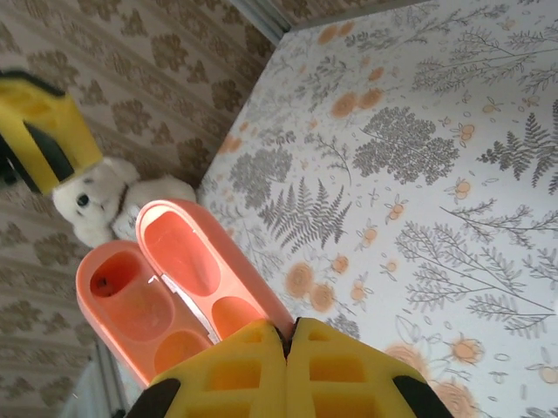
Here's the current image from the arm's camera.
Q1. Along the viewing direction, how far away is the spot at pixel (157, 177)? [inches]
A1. The depth is 27.1 inches.

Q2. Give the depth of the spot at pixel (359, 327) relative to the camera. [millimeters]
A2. The camera is 311 millimeters from the spot at pixel (359, 327).

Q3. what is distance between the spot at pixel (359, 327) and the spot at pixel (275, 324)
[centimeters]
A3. Roughly 25.1 centimeters.

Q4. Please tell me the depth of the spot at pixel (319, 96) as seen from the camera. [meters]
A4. 0.504 meters, roughly.

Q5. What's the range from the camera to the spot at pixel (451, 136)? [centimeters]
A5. The spot at pixel (451, 136) sits about 32.5 centimeters away.

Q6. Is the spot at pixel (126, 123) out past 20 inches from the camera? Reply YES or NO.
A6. YES

